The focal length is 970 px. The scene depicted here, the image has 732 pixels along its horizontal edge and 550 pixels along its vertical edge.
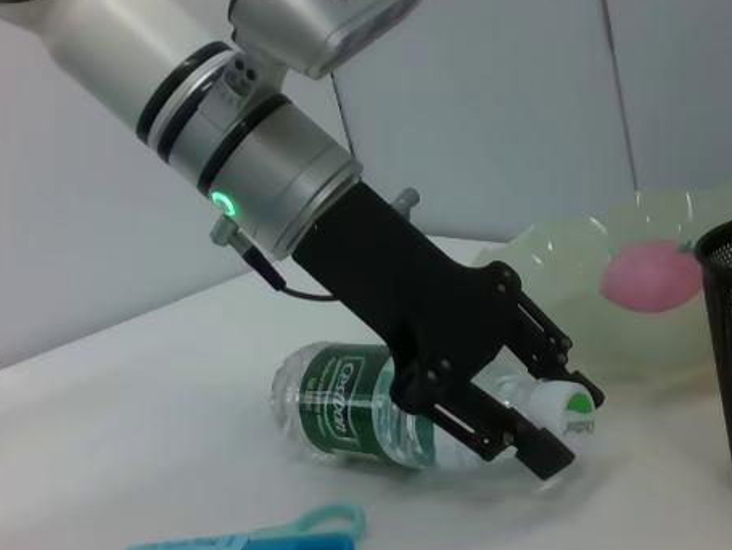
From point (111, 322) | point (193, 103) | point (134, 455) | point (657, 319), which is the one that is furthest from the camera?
point (111, 322)

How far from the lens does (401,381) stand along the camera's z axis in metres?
0.41

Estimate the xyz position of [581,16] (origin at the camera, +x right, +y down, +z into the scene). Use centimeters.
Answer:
(15.6, -18.7, 70.3)

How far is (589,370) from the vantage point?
55.9 centimetres

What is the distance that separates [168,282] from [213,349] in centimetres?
20.6

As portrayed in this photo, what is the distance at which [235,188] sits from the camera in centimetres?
40.4

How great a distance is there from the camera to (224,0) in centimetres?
95.3

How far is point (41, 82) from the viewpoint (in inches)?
34.62

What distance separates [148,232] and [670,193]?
1.647ft

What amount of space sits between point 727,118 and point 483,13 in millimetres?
239

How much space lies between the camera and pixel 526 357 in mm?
439

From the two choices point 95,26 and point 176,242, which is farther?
point 176,242

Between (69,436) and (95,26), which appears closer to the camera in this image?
(95,26)

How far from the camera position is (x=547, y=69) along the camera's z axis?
2.473ft

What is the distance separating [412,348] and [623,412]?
153 millimetres

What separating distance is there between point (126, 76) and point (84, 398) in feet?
1.30

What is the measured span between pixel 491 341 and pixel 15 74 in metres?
0.62

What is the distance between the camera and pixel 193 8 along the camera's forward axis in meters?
0.94

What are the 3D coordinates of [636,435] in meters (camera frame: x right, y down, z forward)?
(0.133, 0.079, 0.477)

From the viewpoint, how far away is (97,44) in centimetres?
40.9

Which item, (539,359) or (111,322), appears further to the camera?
(111,322)

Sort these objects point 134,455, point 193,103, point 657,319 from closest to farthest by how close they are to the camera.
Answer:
1. point 193,103
2. point 657,319
3. point 134,455

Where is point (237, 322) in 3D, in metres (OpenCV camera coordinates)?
(-0.111, 0.041, 0.841)
